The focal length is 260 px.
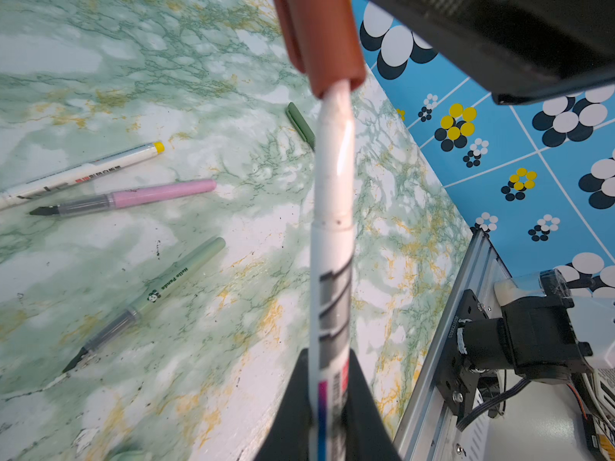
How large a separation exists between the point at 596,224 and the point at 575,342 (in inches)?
14.13

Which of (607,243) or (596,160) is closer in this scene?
(596,160)

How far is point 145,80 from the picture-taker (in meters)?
0.26

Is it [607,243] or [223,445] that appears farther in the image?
[607,243]

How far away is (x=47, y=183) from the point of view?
184 millimetres

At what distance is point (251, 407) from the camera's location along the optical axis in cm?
21.4

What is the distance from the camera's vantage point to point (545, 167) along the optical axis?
48.1 centimetres

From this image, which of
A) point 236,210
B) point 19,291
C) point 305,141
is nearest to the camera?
point 19,291

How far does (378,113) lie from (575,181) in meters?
0.40

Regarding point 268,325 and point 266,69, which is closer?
point 268,325

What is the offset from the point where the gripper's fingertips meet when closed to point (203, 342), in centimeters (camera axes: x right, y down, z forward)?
(-8.6, 3.5, 11.3)

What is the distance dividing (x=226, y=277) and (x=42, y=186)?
0.14 meters

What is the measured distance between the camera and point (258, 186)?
28.8cm

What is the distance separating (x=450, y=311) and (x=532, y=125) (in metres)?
0.38

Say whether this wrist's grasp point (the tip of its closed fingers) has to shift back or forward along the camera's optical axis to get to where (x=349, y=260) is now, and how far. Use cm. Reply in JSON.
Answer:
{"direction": "back", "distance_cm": 4.1}

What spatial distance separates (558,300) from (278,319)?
0.33m

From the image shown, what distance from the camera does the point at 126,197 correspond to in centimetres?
20.6

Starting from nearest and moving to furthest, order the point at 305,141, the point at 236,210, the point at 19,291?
the point at 19,291
the point at 236,210
the point at 305,141

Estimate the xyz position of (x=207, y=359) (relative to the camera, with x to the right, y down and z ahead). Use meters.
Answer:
(-0.076, 0.092, 0.208)

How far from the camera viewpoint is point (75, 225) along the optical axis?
0.19m

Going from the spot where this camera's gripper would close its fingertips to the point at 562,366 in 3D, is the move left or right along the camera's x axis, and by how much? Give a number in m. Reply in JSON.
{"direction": "right", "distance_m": 0.280}

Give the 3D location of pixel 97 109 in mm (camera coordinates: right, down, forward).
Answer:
(-176, -96, 223)

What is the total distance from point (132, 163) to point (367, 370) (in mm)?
296

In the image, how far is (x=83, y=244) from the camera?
190mm

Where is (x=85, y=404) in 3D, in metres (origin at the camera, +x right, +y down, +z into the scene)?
(-0.131, 0.096, 0.167)

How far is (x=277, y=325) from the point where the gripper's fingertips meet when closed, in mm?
158

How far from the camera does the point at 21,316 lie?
0.17 meters
